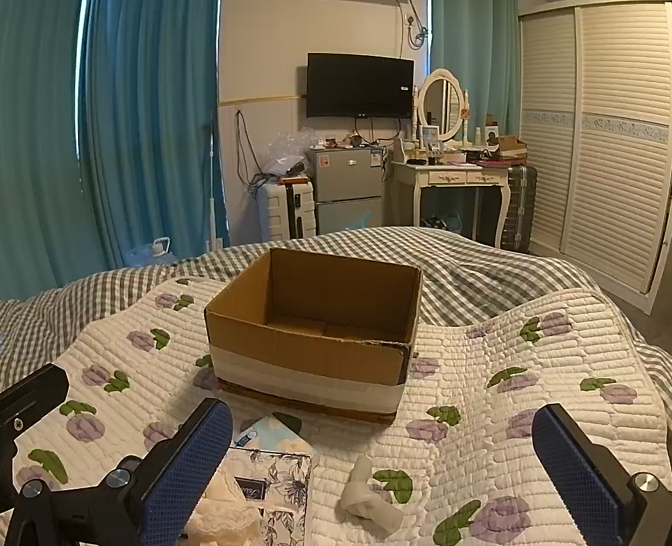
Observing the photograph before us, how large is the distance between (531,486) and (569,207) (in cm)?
254.2

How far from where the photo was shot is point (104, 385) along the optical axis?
1.217ft

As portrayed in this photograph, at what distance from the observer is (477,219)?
102.83 inches

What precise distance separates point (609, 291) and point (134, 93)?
130.53 inches

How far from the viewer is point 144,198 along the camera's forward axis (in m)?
2.068

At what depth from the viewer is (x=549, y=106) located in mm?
2127

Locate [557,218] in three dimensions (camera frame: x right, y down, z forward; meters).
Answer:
(1.611, -0.435, 2.272)

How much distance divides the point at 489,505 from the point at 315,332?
13.76 inches

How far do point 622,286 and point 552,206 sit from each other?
0.835m

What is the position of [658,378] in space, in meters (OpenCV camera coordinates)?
(0.372, 0.118, 0.280)

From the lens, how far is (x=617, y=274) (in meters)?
1.798

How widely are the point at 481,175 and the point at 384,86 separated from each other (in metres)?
0.873

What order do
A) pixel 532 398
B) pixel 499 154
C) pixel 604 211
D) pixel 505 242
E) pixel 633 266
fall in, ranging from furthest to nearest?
pixel 505 242 → pixel 499 154 → pixel 604 211 → pixel 633 266 → pixel 532 398

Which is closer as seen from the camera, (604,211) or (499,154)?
(604,211)

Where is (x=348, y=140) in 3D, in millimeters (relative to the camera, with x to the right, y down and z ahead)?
(65, -852, 2202)

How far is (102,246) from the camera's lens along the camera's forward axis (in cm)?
201.7

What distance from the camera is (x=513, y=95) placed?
2373mm

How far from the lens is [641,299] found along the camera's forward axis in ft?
5.280

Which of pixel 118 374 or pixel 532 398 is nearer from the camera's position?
pixel 532 398

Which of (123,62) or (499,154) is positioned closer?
(123,62)

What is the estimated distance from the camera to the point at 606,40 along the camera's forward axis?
4.715 feet

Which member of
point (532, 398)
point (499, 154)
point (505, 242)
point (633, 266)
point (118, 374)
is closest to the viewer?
point (532, 398)

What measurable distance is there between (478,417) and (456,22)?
275.0 cm
